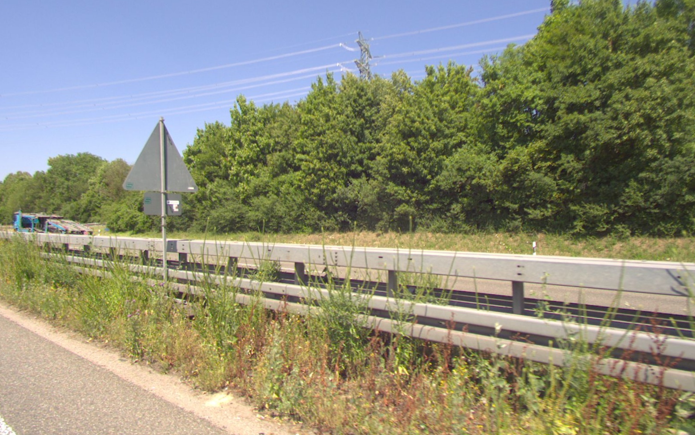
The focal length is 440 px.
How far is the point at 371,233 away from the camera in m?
32.4

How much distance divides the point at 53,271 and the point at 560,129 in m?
23.4

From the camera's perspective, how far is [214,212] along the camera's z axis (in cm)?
4285

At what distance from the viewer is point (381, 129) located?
3507 cm

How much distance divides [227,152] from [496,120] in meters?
25.1

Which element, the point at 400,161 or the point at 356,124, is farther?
the point at 356,124

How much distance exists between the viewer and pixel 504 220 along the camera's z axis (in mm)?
26918

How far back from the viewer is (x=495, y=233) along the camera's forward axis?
27.0 m

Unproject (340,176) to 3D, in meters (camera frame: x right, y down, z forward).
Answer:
(-0.57, -3.05, 33.84)

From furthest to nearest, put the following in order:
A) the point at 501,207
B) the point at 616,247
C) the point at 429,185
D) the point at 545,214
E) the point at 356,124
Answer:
the point at 356,124 > the point at 429,185 > the point at 501,207 > the point at 545,214 > the point at 616,247

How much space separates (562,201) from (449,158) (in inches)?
300

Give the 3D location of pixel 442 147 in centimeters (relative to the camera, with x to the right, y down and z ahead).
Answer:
(616, -445, 2915)

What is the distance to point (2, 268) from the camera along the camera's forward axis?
9379mm

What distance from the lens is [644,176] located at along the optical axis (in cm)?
2145

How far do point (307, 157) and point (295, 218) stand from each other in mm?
5128

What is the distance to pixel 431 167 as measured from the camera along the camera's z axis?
29.0m

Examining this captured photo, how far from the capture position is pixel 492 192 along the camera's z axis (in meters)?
27.1

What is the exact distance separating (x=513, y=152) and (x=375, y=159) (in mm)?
9412

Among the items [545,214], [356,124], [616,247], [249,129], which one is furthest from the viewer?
[249,129]

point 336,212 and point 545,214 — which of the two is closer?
point 545,214

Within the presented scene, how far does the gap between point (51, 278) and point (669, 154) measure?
1019 inches

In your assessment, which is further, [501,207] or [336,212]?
[336,212]

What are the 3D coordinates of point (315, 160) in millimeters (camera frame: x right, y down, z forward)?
(-2620, -4408, 35111)
